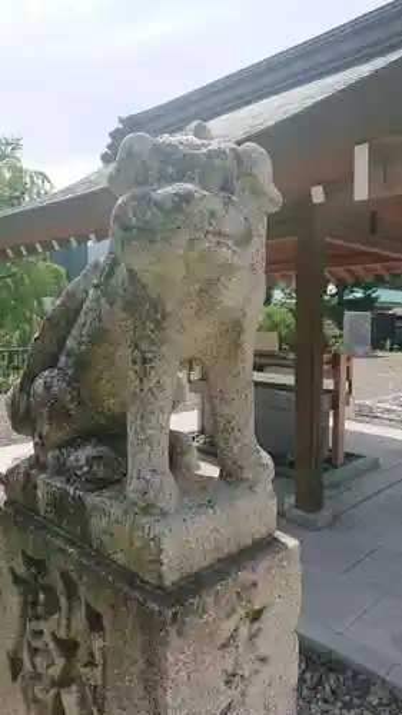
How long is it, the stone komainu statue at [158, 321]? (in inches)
35.4 in
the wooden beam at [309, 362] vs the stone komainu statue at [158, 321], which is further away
the wooden beam
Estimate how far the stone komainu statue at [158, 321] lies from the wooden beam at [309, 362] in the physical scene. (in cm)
312.2 cm
